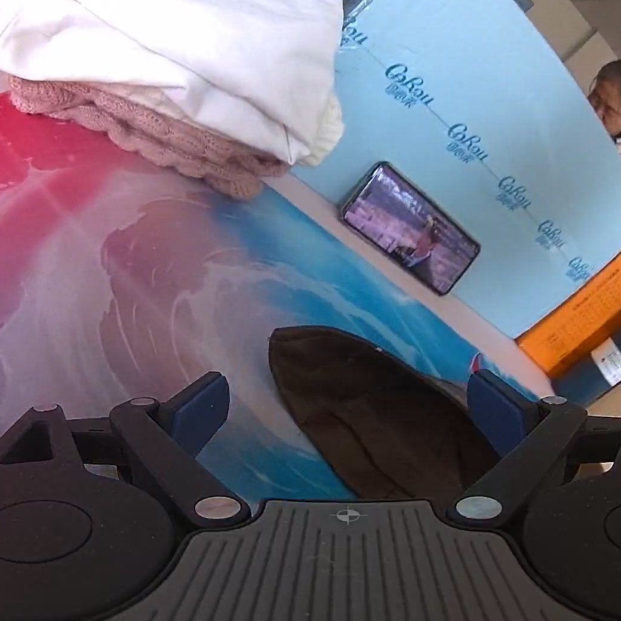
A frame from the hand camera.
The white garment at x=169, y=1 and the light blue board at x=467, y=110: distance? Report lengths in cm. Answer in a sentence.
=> The actual distance between the white garment at x=169, y=1 and the light blue board at x=467, y=110 is close to 31 centimetres.
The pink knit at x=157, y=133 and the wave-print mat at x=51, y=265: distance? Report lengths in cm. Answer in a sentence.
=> The actual distance between the pink knit at x=157, y=133 and the wave-print mat at x=51, y=265 is close to 12 centimetres.
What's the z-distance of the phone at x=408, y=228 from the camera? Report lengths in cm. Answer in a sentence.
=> The range from the camera to the phone at x=408, y=228 is 46 centimetres.
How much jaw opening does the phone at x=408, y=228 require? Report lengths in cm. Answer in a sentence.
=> A grasp on the phone at x=408, y=228 requires a jaw opening of about 8 centimetres.
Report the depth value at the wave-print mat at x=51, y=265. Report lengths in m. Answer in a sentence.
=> In camera coordinates, the wave-print mat at x=51, y=265 has a depth of 0.15 metres.
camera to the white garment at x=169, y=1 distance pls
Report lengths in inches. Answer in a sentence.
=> The white garment at x=169, y=1 lies at roughly 7 inches from the camera.
